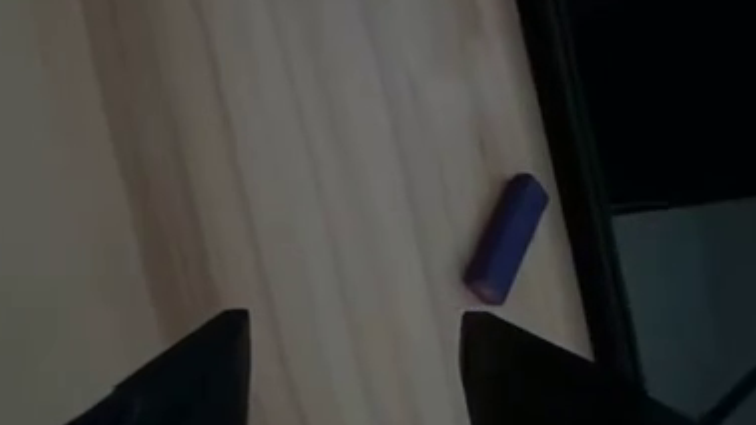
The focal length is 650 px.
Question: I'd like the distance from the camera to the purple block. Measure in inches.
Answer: 14.1 in, roughly.

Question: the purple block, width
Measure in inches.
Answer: roughly 1.0 in

